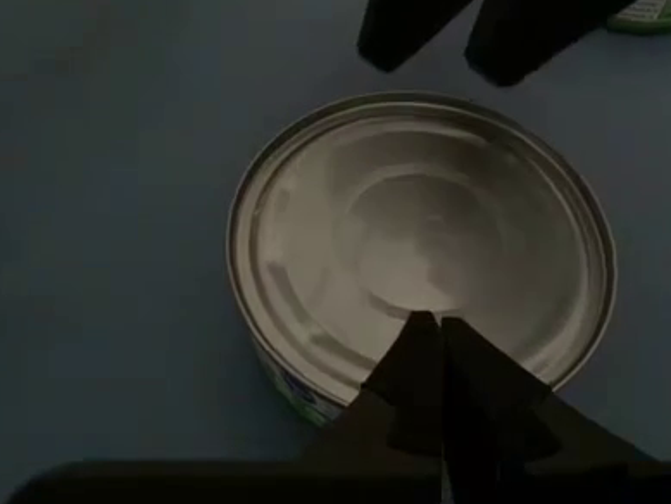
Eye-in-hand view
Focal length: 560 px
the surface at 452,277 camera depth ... 0.125 metres
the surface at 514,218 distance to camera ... 0.129 metres
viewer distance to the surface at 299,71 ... 0.189 metres
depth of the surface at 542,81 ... 0.193 metres
